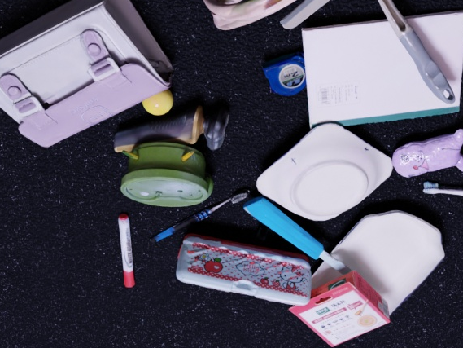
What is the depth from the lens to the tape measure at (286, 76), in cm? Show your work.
Edges: (286, 54), (286, 96)
True size across the view ≈ 5.4 cm
Size in the image = 96 - 54 = 42 px
Focal length ≈ 750 px
Distance from the camera = focal length · true size / size in the image = 750 · 5.4 / 42 = 96.4 cm
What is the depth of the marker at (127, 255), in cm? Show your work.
Edges: (123, 213), (130, 288)
True size across the view ≈ 11.7 cm
Size in the image = √((130 - 123)² + (288 - 213)²) = 75 px
Distance from the camera = focal length · true size / size in the image = 750 · 11.7 / 75 = 117.0 cm
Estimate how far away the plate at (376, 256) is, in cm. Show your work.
Edges: (312, 288), (440, 233)
True size across the view ≈ 22.2 cm
Size in the image = √((440 - 312)² + (288 - 233)²) = 139 px
Distance from the camera = focal length · true size / size in the image = 750 · 22.2 / 139 = 119.8 cm
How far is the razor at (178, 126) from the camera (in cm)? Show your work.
Edges: (115, 134), (225, 132)
True size across the view ≈ 14.9 cm
Size in the image = √((225 - 115)² + (134 - 132)²) = 110 px
Distance from the camera = focal length · true size / size in the image = 750 · 14.9 / 110 = 101.6 cm
